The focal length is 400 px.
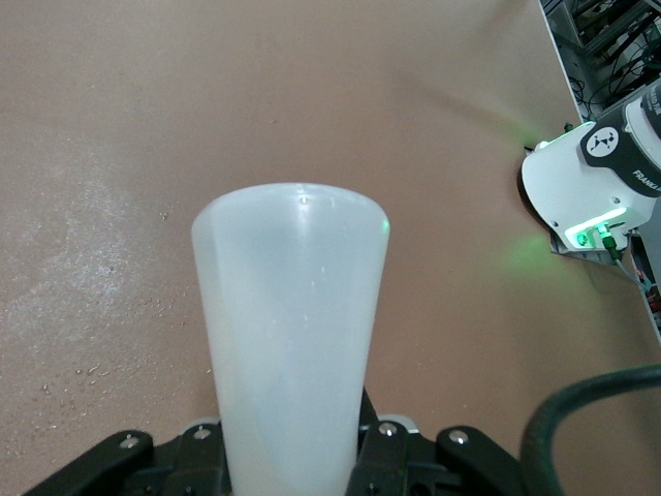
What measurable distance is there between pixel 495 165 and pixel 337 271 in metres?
0.528

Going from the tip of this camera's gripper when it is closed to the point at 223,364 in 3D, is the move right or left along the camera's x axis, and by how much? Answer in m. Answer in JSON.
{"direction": "left", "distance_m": 0.023}

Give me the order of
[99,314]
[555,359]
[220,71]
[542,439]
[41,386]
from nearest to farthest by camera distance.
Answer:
[542,439] → [41,386] → [99,314] → [220,71] → [555,359]

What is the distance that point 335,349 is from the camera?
122mm

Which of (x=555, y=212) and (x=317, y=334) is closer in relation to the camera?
(x=317, y=334)

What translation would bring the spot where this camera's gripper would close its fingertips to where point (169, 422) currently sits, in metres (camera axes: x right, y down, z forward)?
(-0.103, 0.061, 0.114)

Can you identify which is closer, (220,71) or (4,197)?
(4,197)

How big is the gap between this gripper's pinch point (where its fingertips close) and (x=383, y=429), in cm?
5.4

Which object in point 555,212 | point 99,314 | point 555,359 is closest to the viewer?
point 99,314

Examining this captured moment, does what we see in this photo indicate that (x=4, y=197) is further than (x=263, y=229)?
Yes

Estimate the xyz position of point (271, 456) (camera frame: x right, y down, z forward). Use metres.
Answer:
(-0.018, 0.059, 0.113)

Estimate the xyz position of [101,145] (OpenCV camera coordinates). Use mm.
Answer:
(-192, -87, 330)

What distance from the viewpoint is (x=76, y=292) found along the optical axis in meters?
0.282

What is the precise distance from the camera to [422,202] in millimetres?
479

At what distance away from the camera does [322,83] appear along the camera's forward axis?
0.481 meters

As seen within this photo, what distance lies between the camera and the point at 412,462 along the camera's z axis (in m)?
0.102

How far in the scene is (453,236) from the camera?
1.580ft

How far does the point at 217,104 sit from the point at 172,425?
11.57 inches

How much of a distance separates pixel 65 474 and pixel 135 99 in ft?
1.131

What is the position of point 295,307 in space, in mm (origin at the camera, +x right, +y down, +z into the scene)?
(-11, 17, 119)

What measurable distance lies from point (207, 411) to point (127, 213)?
0.547 ft

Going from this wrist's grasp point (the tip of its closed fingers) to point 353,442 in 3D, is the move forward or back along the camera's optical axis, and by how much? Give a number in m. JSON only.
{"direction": "back", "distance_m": 0.041}

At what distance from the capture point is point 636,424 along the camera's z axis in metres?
0.502

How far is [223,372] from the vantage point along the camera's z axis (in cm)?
12.5

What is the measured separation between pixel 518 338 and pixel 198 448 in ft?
1.445

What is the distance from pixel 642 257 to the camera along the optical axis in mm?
671

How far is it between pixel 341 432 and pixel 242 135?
1.110 ft
